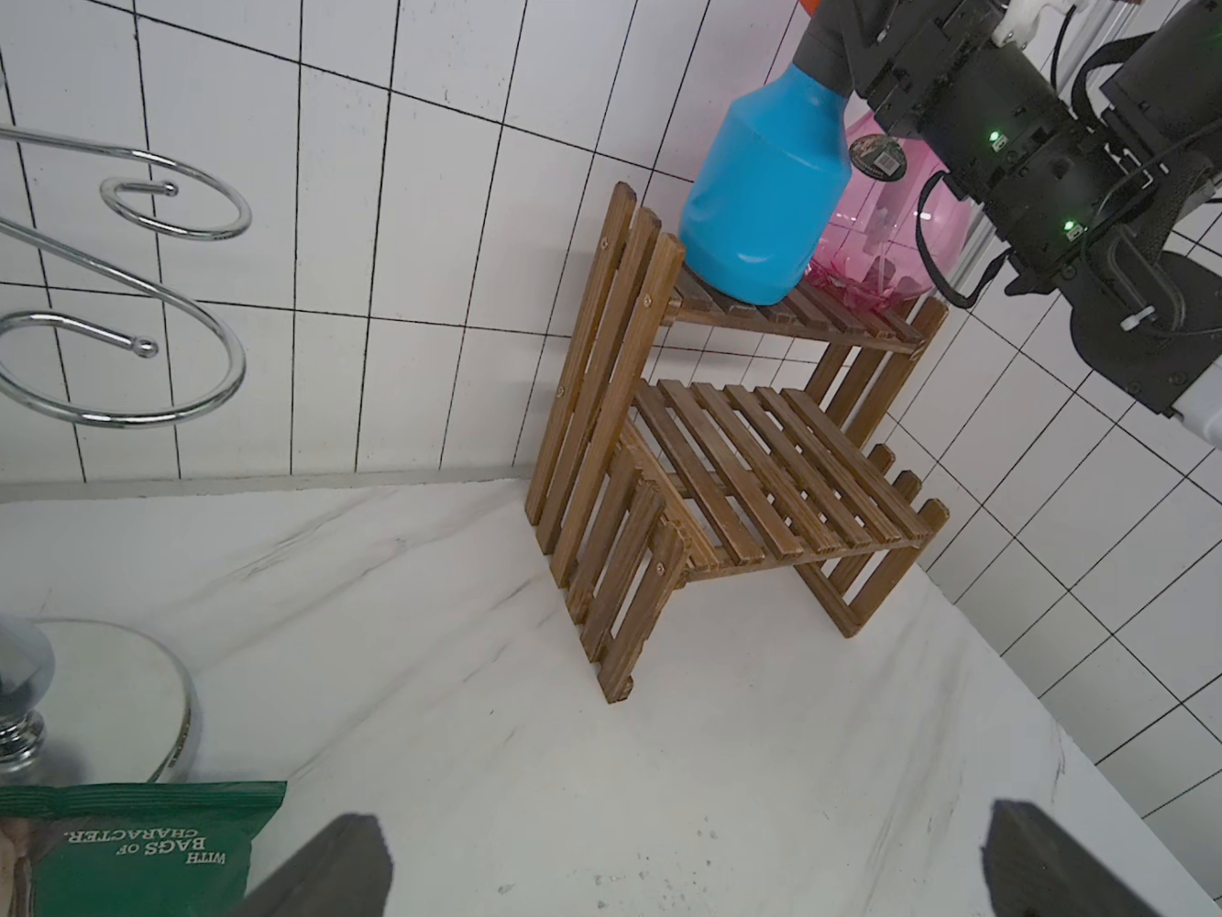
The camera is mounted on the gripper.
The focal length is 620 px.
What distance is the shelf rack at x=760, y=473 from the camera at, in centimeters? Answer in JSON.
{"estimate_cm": 50.5}
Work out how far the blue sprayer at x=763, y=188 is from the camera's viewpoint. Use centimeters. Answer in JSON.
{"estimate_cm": 38.3}
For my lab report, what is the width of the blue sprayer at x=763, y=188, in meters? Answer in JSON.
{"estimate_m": 0.088}
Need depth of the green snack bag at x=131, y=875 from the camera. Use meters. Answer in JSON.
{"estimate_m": 0.266}
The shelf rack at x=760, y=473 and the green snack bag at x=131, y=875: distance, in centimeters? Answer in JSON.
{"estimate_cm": 42.6}
